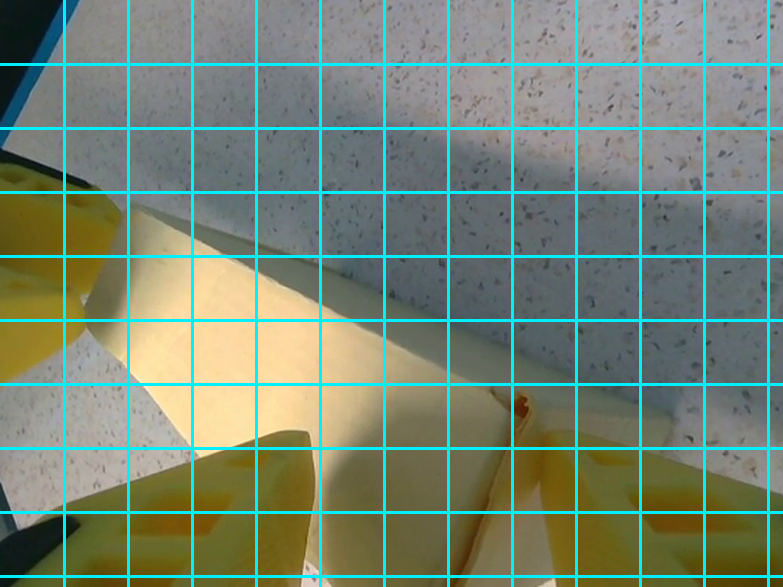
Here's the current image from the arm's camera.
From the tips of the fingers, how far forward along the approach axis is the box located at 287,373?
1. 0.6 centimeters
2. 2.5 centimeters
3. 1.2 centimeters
2.
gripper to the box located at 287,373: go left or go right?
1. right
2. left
2.
